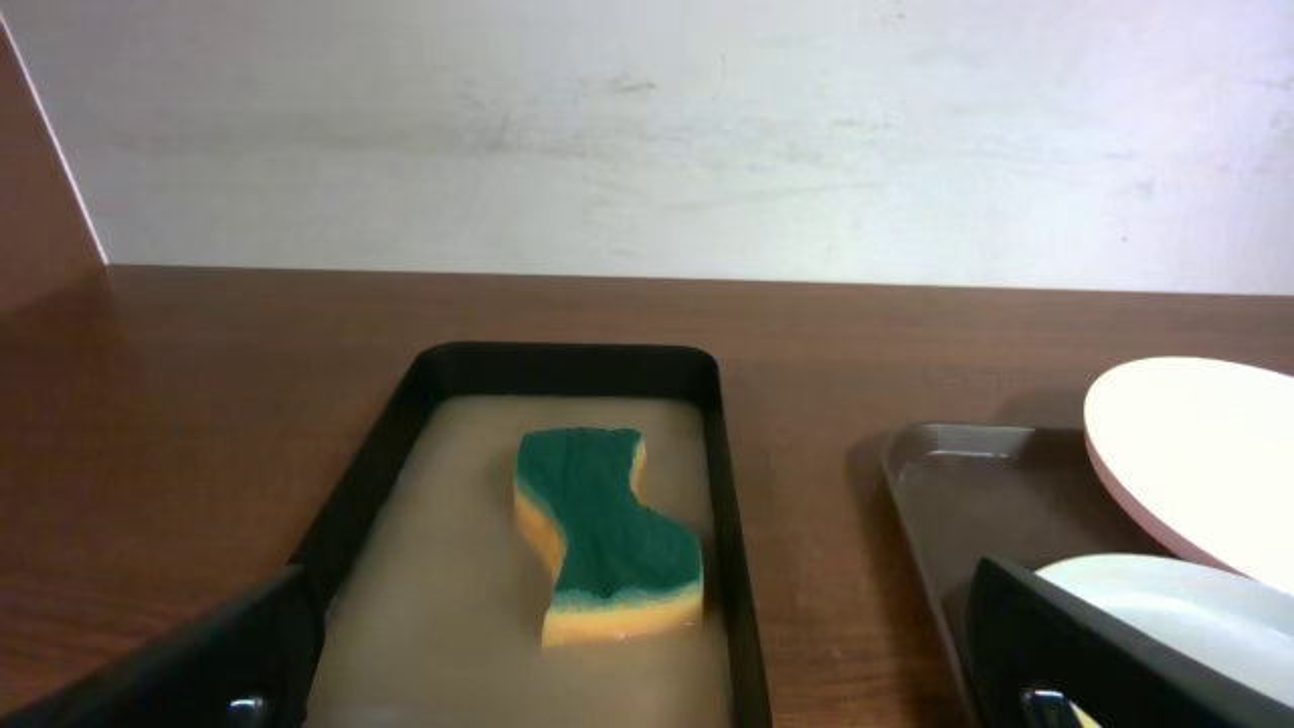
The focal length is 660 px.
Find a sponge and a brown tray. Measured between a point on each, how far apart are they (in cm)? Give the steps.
Sponge: at (617, 553), depth: about 28.3 cm
Brown tray: at (999, 494), depth: about 36.5 cm
Offset across the image: about 21.0 cm
Depth offset = 36.5 - 28.3 = 8.2 cm
Straight-line distance = sqrt(offset across the image^2 + depth offset^2) = sqrt(21.0^2 + 8.2^2) = 22.5 cm
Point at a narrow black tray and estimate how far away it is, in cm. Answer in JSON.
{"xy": [559, 371], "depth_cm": 43.3}
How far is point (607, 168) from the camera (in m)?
0.582
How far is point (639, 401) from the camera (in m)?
0.434
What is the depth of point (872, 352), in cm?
50.7
